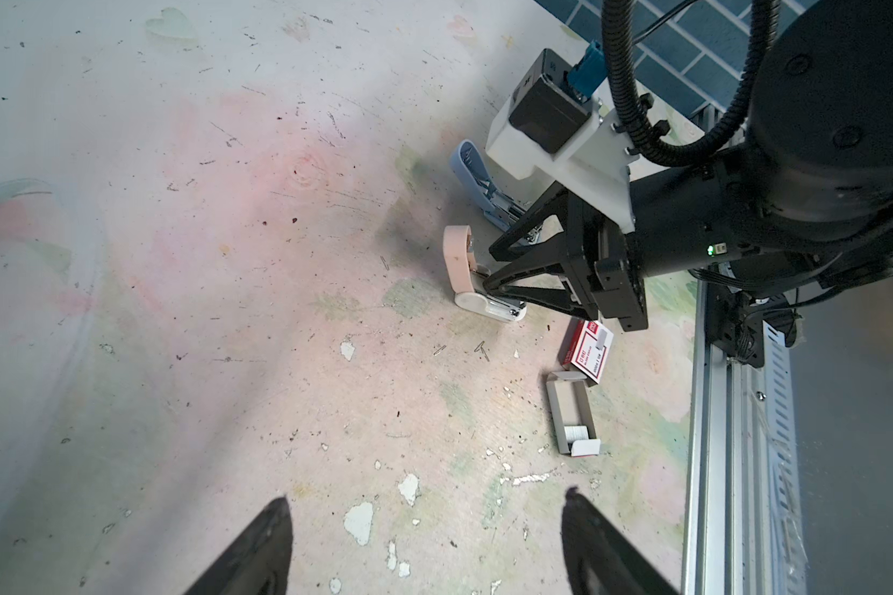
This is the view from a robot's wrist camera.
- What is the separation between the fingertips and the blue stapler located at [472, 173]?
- 26.3 cm away.
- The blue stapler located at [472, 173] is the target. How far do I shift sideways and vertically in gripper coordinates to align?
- Move 4.4 cm right and 4.0 cm up.
